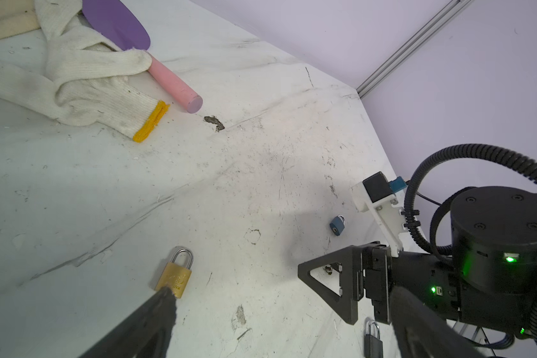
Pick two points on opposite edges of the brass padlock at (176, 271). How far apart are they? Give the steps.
Actual size ≈ 2.4 cm
Edge pixels: (165, 266), (189, 277)
Size in the image = √((189 − 165)² + (277 − 266)²) = 26 px
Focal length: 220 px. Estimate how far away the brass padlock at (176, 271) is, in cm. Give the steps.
Distance from the camera = focal length × actual size ÷ size in the image = 220 × 2.4 ÷ 26 = 20.3 cm
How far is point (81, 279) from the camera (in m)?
0.175
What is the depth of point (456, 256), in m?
0.185
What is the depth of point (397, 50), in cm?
72.5
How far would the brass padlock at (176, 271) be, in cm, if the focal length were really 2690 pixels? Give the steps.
Distance from the camera = focal length × actual size ÷ size in the image = 2690 × 2.4 ÷ 26 = 248.3 cm
